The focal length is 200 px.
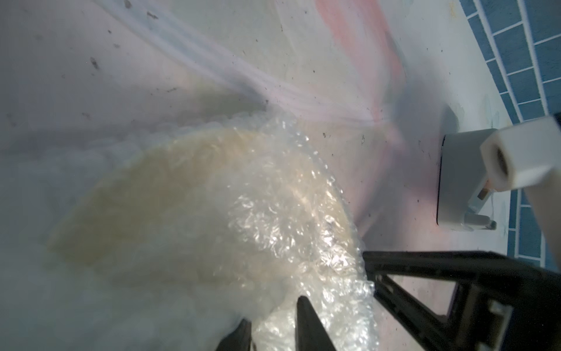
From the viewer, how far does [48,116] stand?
7.1cm

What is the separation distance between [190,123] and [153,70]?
25 millimetres

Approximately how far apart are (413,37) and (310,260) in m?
0.25

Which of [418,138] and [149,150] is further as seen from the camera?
[418,138]

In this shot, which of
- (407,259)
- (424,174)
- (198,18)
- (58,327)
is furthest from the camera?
(424,174)

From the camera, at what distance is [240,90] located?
108 mm

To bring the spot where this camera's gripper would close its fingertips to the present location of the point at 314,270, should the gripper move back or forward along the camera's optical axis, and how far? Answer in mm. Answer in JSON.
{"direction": "forward", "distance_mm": 22}

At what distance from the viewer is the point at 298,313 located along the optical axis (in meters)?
0.08

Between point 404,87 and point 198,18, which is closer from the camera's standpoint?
point 198,18

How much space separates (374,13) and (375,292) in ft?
0.70

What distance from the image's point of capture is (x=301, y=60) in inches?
5.13

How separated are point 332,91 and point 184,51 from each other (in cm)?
10.0

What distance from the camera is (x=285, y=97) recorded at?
4.89 inches

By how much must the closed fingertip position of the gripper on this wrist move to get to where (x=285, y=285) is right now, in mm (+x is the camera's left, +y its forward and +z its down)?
(-5, 12, 2)

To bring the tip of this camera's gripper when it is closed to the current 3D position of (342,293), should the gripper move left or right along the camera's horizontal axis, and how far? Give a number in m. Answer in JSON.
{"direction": "right", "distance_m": 0.041}

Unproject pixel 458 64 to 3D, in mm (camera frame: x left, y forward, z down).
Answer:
(-272, 292, -165)

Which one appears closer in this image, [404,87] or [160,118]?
[160,118]

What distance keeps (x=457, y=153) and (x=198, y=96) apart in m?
0.30

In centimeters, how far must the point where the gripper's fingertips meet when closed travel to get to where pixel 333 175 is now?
8.4

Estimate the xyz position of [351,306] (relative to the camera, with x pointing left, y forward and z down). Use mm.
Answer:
(-47, 125, 73)

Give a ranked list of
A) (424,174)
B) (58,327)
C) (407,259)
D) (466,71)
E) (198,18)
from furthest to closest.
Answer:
1. (466,71)
2. (424,174)
3. (407,259)
4. (198,18)
5. (58,327)

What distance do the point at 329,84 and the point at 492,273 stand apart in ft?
0.45

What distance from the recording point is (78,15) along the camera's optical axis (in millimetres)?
75

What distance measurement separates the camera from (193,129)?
9.4 cm

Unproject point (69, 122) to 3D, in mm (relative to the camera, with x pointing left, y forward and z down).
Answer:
(78, 74, -21)

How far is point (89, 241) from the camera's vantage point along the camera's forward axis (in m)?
0.07

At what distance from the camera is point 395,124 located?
0.633 feet
